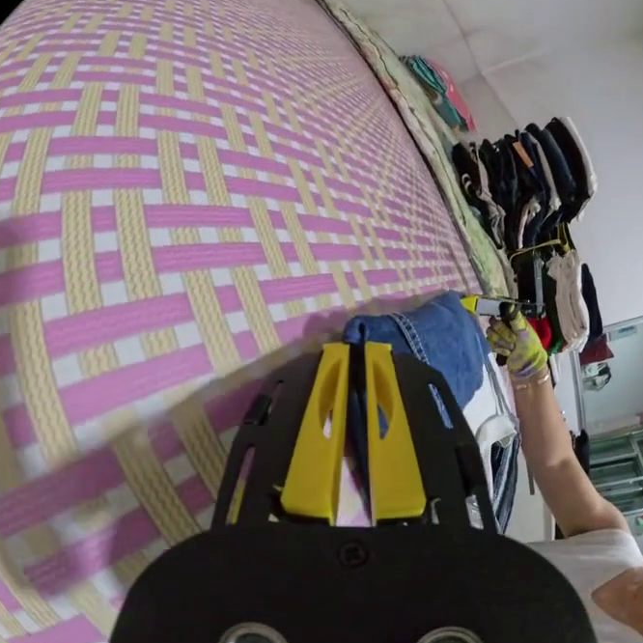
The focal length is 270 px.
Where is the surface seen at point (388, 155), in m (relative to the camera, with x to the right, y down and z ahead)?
(0.120, -0.329, 0.472)

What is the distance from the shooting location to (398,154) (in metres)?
0.530

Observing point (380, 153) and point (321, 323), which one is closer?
point (321, 323)

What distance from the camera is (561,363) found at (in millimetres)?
1531

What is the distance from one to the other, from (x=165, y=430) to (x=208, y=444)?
2.2 centimetres

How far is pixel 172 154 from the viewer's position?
151mm

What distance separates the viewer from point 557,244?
38.61 inches

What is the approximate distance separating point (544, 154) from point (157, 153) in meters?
1.085

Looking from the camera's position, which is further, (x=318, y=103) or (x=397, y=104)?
(x=397, y=104)

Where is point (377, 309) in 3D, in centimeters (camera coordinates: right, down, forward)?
(5.3, -1.2, 26.0)

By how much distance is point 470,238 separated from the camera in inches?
27.24

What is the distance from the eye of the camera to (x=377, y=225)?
325 millimetres

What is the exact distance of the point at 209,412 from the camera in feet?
0.411

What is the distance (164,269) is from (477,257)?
77.7cm

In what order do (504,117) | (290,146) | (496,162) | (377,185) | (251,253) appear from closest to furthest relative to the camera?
(251,253) → (290,146) → (377,185) → (496,162) → (504,117)

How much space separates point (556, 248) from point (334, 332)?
1434mm

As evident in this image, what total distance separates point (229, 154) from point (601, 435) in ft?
19.027

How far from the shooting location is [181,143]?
157mm

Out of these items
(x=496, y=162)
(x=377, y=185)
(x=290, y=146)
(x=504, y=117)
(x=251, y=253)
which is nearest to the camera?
(x=251, y=253)

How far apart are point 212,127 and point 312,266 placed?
0.468ft

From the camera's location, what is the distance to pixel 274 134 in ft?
0.766

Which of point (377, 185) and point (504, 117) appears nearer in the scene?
point (377, 185)

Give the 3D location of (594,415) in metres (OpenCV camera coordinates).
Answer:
(4.661, 1.575, 2.935)
